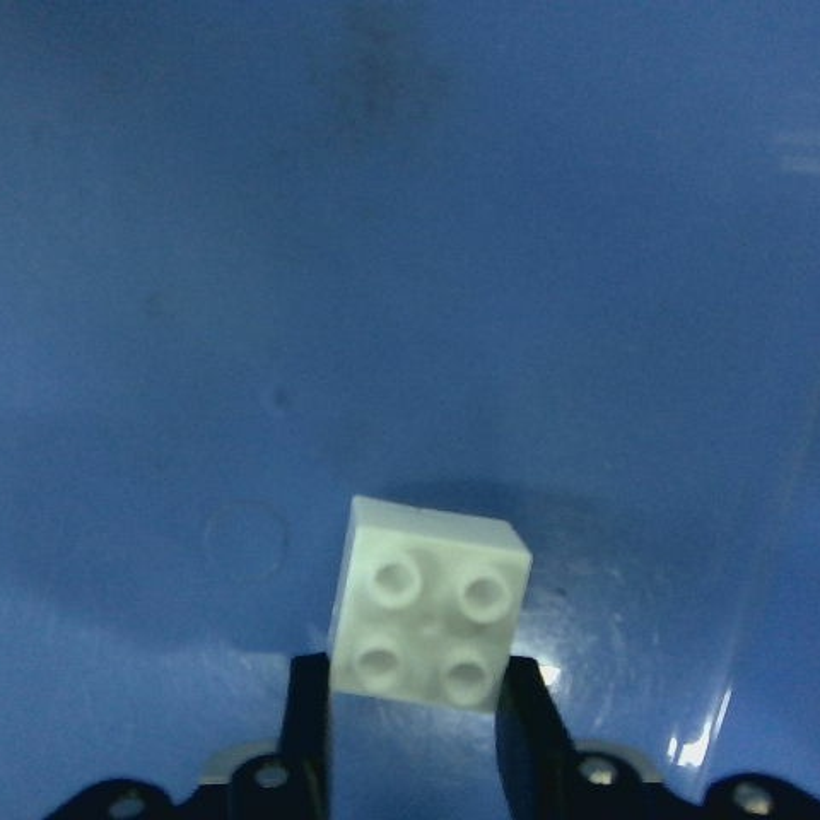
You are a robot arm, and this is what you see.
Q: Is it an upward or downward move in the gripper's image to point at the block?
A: up
